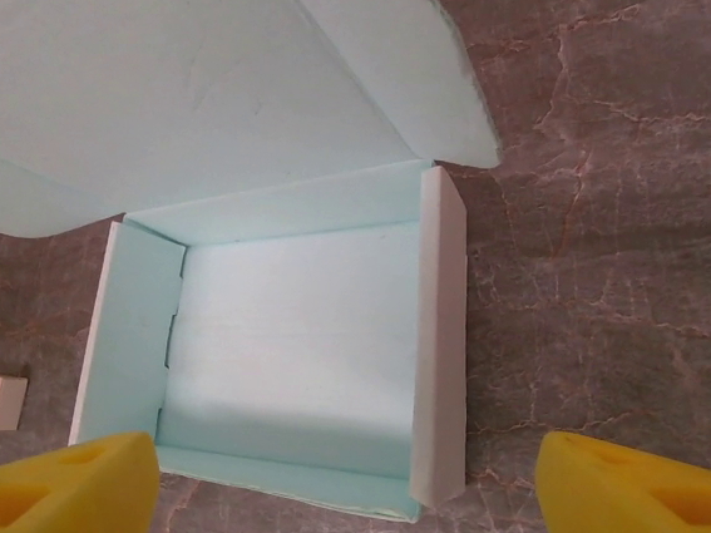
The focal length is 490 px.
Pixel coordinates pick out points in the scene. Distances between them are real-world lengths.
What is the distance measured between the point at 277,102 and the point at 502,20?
5.07 inches

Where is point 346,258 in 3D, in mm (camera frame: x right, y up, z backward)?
(-4, 3, -207)

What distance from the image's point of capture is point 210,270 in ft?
0.791

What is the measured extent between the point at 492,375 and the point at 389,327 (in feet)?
0.138

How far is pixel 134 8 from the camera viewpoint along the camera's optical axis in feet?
0.325

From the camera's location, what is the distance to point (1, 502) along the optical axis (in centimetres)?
7.0

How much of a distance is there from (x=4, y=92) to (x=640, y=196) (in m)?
0.192

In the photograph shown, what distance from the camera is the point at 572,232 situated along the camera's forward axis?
172 millimetres

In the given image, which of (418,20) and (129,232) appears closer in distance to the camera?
(418,20)

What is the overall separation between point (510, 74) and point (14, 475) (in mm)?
202

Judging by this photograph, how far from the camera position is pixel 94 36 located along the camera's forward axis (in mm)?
107

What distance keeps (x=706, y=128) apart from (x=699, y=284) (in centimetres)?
5.2

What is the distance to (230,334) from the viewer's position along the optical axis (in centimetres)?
22.5

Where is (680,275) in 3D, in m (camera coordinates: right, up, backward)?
(0.102, -0.003, -0.154)

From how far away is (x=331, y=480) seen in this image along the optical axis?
17.0 centimetres

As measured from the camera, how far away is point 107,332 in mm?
210

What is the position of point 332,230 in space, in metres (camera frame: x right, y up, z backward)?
(-0.010, 0.016, -0.214)

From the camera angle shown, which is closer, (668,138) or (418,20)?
(418,20)

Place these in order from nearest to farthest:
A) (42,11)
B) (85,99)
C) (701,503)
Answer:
(701,503), (42,11), (85,99)

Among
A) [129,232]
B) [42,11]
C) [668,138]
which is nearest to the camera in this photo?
[42,11]

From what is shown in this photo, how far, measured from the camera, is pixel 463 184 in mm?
195

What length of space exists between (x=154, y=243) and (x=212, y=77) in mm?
137

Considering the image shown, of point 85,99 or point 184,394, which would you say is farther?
point 184,394
